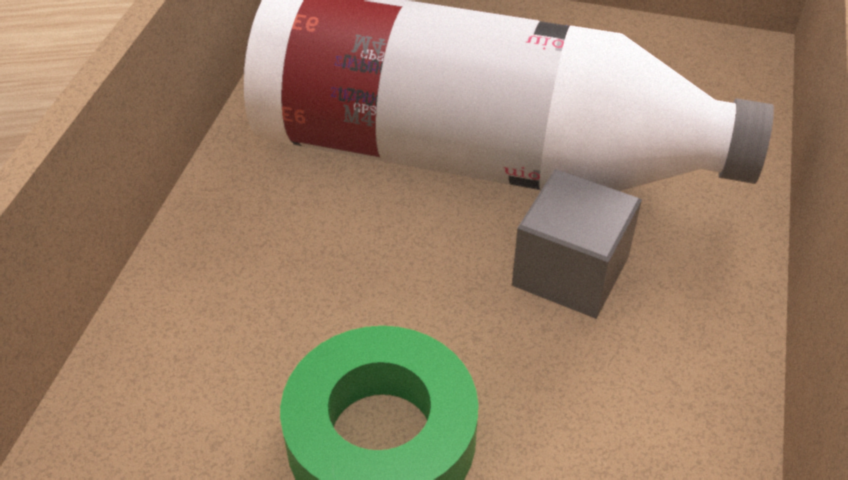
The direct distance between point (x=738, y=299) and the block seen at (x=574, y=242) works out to 3 in.
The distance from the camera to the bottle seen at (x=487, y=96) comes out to 14 in.
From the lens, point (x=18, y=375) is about 12 in away.
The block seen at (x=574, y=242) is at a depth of 13 in.
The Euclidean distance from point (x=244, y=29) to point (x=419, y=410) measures 8 in.
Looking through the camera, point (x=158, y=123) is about 15 in away.
